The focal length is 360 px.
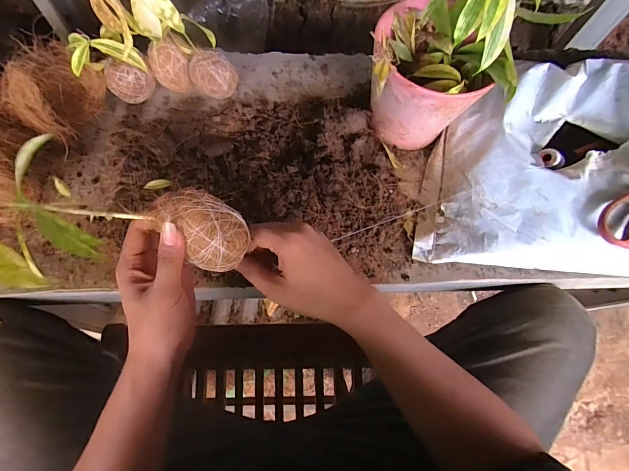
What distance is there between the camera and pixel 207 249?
299 millimetres

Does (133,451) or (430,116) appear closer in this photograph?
(133,451)

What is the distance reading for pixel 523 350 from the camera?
47.5cm

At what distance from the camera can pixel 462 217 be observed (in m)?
0.479

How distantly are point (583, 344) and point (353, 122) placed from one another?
400mm

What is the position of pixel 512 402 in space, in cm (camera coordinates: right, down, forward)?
(23.4, 19.8, 45.8)

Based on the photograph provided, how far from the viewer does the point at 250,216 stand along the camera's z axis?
0.460m

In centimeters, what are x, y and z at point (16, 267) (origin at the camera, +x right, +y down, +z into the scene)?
(-24.2, 2.6, 27.3)

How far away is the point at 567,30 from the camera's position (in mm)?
880

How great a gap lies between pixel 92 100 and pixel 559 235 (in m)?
0.651

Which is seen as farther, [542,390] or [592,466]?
[592,466]

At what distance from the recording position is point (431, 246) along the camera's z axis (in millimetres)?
478

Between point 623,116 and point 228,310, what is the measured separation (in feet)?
2.935

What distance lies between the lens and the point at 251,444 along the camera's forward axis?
45.7cm

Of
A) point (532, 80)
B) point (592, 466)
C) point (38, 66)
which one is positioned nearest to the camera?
point (38, 66)

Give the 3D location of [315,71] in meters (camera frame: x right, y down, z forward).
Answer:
(0.000, -0.270, 0.573)

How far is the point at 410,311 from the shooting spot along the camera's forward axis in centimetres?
103.6

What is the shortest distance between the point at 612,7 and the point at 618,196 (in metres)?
0.595

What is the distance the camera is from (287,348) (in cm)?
60.1

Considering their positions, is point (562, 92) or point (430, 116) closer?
point (430, 116)

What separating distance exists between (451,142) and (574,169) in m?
0.151

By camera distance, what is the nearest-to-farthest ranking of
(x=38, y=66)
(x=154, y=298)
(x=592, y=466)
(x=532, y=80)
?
1. (x=154, y=298)
2. (x=38, y=66)
3. (x=532, y=80)
4. (x=592, y=466)

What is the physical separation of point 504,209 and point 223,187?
363 mm
